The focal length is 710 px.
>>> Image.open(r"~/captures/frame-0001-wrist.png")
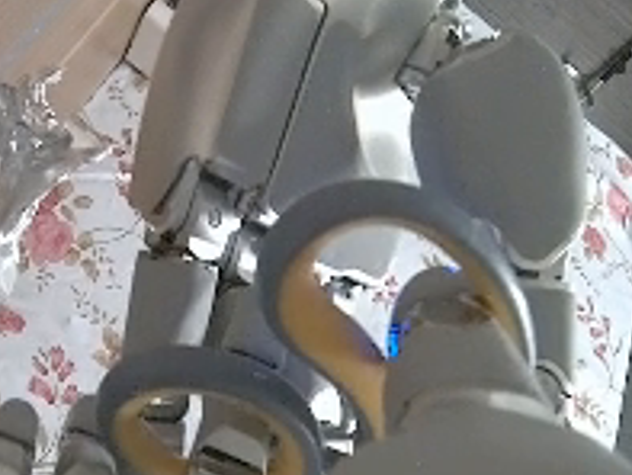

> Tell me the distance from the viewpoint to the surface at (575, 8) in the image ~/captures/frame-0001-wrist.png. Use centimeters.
I'd say 219.5 centimetres.
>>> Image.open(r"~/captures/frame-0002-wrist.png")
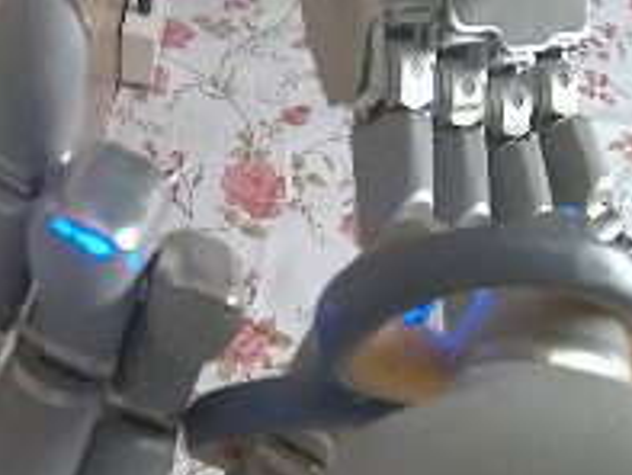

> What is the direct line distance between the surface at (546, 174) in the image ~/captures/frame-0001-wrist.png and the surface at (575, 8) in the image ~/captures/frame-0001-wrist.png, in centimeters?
Somewhere around 213.5 centimetres.
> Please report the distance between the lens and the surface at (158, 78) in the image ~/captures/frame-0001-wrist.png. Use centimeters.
I'd say 19.7 centimetres.
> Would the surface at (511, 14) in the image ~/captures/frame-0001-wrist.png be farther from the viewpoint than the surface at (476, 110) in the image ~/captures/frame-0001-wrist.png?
Yes.
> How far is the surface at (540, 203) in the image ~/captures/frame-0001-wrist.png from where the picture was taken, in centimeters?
It's 20.1 centimetres away.
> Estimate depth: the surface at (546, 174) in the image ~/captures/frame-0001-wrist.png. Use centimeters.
About 20.4 centimetres from the camera.
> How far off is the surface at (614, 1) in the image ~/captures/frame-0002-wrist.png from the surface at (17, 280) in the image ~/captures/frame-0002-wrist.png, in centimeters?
It's about 127.2 centimetres.
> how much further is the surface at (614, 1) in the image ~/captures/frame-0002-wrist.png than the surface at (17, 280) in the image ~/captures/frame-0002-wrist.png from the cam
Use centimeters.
Around 115.0 centimetres deeper.
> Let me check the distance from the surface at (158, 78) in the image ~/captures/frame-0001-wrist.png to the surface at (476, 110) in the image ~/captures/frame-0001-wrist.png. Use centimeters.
roughly 8.4 centimetres
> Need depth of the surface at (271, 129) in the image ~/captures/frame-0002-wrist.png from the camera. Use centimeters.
95.5 centimetres from the camera.
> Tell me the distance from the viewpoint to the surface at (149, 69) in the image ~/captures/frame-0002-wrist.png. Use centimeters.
Roughly 94.5 centimetres from the viewpoint.
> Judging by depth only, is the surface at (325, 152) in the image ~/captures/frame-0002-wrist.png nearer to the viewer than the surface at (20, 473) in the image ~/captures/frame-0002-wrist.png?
No.
